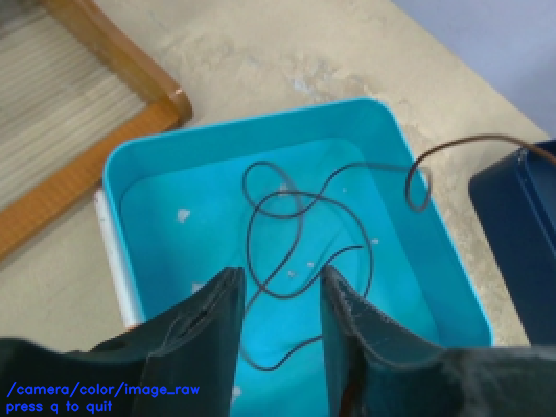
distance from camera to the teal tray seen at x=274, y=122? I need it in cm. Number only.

23.8

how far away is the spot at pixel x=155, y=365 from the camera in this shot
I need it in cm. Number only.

5.7

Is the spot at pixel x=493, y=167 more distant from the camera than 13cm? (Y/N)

Y

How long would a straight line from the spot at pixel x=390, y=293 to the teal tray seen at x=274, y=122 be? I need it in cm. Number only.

14.7

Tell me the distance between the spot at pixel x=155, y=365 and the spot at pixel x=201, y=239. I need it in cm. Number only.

19.7

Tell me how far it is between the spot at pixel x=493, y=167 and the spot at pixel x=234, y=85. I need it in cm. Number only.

21.8

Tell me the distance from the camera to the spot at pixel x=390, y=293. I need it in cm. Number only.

26.7

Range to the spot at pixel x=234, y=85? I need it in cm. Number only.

29.9

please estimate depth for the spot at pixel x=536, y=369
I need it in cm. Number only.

3.0

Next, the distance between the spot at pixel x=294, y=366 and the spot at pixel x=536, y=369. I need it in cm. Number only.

22.6

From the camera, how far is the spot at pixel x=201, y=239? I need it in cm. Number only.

25.2

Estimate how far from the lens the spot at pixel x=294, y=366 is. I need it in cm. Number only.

23.8

